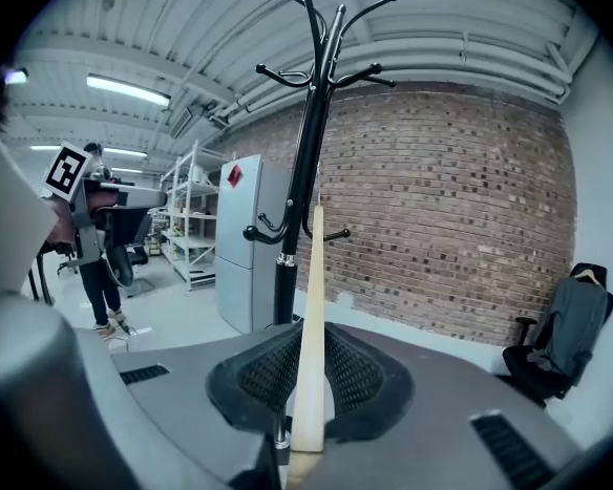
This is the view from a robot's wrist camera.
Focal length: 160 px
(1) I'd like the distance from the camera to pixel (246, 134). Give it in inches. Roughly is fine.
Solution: It's about 75 in away.
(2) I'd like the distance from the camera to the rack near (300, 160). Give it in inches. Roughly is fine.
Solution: It's about 11 in away.
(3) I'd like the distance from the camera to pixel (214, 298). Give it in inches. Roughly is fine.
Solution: It's about 69 in away.
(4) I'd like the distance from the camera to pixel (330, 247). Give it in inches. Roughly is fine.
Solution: It's about 55 in away.
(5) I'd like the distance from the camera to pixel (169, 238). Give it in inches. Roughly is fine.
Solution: It's about 85 in away.
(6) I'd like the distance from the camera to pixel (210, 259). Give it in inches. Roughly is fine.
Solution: It's about 99 in away.
